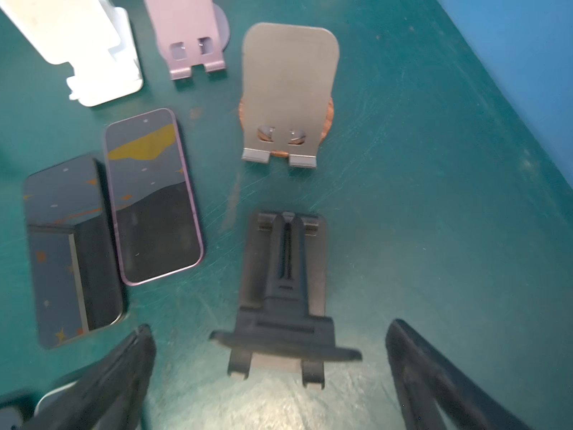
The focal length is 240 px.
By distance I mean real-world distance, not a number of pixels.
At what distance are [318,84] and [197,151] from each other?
0.125m

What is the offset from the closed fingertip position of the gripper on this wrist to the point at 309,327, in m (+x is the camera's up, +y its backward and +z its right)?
(-0.007, -0.027, 0.021)

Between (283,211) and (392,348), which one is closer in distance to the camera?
(392,348)

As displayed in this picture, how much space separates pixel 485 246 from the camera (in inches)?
8.98

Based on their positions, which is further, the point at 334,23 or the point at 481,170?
the point at 334,23

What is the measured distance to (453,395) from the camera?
71mm

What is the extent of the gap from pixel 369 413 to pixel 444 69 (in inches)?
12.09

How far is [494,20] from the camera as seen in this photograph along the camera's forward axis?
0.858 ft

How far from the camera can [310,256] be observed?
211 mm

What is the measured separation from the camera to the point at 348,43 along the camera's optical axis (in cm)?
26.0

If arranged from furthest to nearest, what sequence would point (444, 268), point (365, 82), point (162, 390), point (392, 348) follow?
1. point (365, 82)
2. point (444, 268)
3. point (162, 390)
4. point (392, 348)

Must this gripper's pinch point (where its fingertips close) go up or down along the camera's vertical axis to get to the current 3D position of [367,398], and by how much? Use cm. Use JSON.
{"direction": "down", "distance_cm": 8.7}

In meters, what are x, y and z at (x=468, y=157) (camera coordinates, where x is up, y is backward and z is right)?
(0.052, -0.243, 0.171)

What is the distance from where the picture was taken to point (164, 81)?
0.237 m

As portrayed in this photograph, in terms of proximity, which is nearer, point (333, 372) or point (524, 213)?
point (333, 372)

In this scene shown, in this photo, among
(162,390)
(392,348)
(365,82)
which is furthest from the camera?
(365,82)

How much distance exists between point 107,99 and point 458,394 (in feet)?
1.035

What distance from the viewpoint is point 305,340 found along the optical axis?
11.8 cm

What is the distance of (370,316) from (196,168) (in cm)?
19.6

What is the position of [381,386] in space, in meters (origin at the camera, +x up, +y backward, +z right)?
(-0.123, -0.203, 0.072)

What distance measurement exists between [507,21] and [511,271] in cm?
23.4

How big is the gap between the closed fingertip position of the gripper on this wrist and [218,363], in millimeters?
129

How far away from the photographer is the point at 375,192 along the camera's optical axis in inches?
9.09

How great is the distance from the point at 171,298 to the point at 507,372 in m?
0.272

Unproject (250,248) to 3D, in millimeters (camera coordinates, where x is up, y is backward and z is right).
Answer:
(-26, -210, -32)

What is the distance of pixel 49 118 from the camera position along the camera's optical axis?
0.730 feet

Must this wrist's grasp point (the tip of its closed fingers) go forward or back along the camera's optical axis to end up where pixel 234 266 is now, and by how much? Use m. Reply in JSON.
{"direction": "forward", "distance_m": 0.114}
